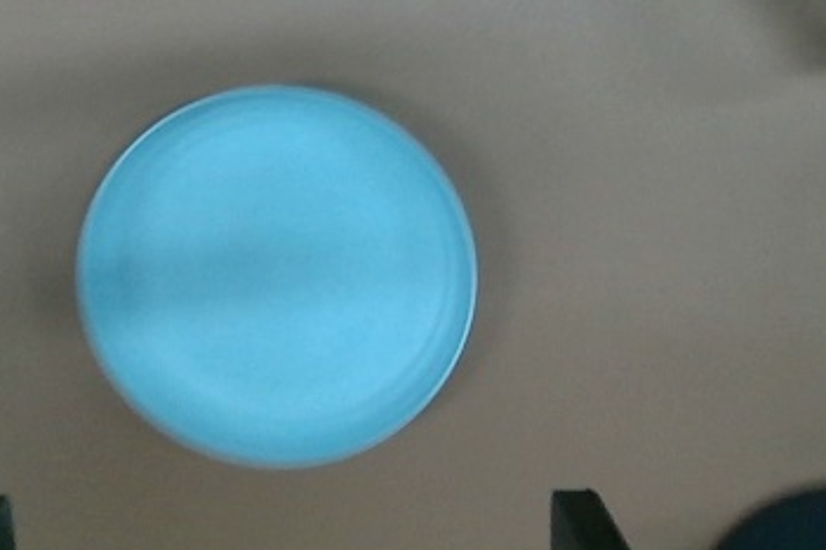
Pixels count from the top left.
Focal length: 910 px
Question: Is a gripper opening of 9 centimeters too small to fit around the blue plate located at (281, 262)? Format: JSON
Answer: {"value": true}

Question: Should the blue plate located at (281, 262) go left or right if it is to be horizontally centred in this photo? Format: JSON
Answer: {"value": "right"}

